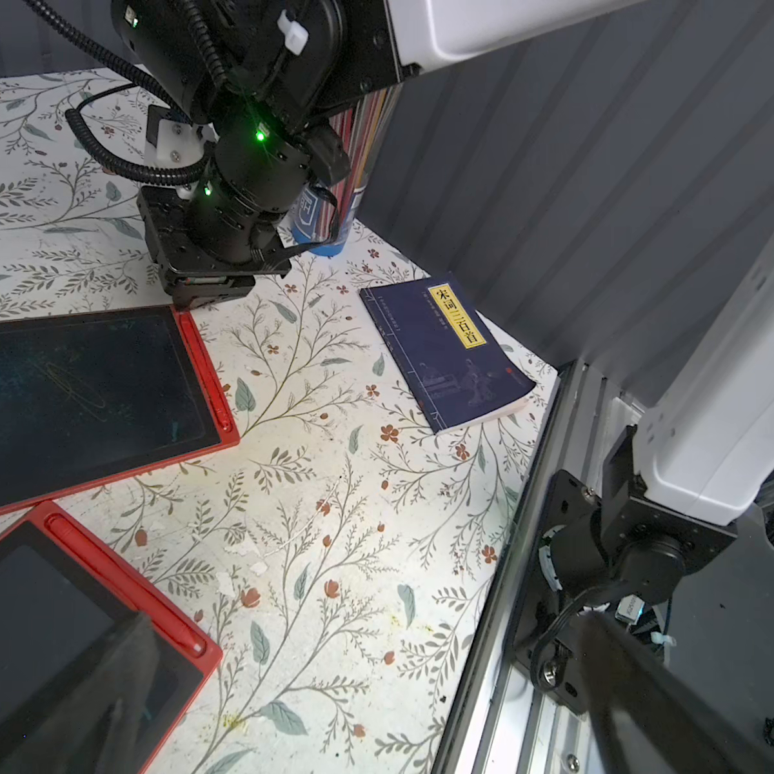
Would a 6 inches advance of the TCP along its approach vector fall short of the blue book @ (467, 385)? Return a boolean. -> True
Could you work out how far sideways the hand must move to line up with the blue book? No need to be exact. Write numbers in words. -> Right four inches.
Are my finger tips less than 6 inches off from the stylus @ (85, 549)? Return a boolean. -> False
